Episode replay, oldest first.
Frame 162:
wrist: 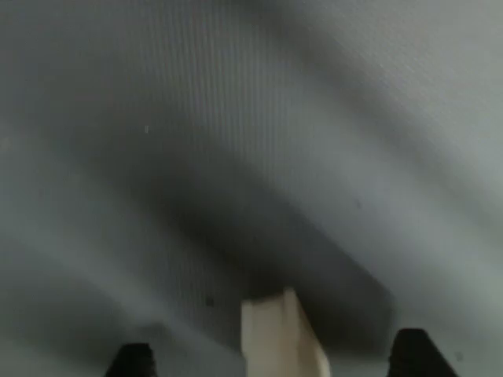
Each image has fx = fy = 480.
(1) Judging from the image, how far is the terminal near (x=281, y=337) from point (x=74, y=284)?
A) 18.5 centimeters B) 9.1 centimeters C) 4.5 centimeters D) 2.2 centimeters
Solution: C) 4.5 centimeters
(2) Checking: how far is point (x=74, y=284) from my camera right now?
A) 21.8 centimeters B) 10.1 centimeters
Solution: B) 10.1 centimeters
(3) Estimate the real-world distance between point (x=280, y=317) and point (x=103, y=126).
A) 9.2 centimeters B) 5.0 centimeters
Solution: B) 5.0 centimeters
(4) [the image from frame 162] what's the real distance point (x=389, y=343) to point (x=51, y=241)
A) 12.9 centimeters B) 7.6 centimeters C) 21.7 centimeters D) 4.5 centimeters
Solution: B) 7.6 centimeters
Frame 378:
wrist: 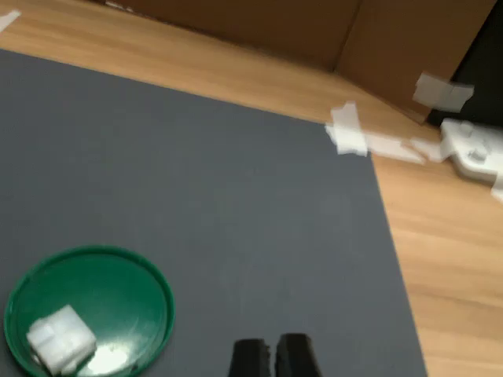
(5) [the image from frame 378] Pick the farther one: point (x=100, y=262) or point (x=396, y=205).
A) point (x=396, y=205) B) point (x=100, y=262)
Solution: A) point (x=396, y=205)
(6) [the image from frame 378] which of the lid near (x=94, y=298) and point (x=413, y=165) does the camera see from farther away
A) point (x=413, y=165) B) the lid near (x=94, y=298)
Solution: A) point (x=413, y=165)
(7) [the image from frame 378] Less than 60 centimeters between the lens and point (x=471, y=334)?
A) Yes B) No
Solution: A) Yes
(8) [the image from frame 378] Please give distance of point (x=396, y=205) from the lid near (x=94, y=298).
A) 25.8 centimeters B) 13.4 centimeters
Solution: A) 25.8 centimeters
